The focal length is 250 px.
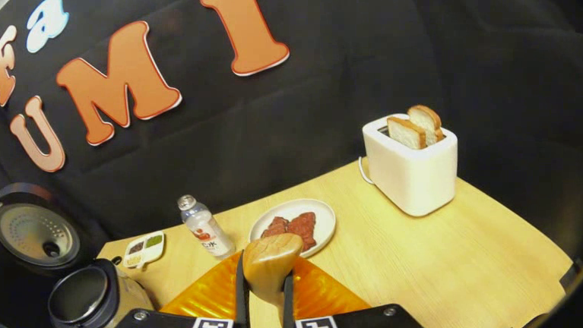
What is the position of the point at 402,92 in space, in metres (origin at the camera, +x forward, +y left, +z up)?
(0.676, -0.351, 0.242)

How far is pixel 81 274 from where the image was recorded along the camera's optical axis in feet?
1.01

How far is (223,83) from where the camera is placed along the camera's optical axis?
0.57 meters

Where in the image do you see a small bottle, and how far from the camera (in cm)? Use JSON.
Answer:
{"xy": [202, 223], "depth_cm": 46.0}

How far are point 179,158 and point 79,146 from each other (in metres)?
0.35

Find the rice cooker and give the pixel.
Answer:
(92, 300)

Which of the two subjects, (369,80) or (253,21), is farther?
(369,80)

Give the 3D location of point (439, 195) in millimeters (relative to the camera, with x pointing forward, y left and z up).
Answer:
(408, -287, -74)

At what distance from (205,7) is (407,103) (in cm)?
66.5

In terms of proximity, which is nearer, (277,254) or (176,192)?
(277,254)

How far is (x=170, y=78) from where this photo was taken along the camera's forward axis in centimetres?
53.2

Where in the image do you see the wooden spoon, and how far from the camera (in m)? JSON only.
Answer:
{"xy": [268, 268], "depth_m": 0.110}

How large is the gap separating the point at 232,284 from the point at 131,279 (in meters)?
0.43

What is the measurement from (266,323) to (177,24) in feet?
2.46

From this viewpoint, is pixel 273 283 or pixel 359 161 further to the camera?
pixel 359 161

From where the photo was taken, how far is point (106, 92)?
1.635 ft

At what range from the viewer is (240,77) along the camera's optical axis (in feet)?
1.88

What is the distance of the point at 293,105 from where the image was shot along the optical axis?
0.63 meters

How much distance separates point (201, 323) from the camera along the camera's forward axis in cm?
6.5

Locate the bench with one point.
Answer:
[457,275]

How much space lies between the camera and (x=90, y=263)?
0.35m
